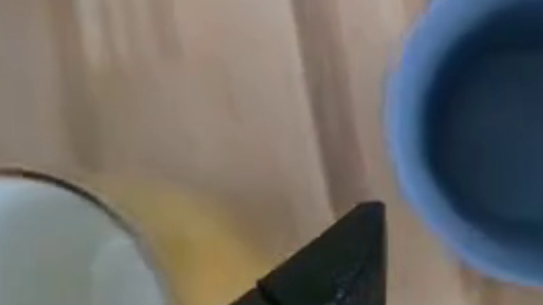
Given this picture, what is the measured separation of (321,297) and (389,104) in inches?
4.05

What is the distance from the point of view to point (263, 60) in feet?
0.909

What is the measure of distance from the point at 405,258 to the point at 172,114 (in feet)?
0.362

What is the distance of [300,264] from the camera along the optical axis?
0.265 ft

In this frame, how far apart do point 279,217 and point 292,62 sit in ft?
0.203

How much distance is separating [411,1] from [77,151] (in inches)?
5.84

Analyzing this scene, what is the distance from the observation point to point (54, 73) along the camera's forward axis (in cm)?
30.0

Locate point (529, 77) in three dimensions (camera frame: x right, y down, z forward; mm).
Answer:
(99, -29, 244)

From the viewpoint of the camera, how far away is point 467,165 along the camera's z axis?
25.2 centimetres

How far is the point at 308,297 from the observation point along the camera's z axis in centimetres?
7.3

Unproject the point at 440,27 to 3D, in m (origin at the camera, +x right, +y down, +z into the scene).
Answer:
(0.044, -0.033, 0.170)

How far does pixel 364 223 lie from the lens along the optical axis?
93mm

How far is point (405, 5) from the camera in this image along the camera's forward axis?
0.262 metres

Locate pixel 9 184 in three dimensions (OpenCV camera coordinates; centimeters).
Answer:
(-6.0, 0.7, 17.7)

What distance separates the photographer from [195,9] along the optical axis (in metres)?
0.285

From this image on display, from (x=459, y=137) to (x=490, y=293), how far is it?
62 millimetres

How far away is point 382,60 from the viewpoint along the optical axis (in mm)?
264
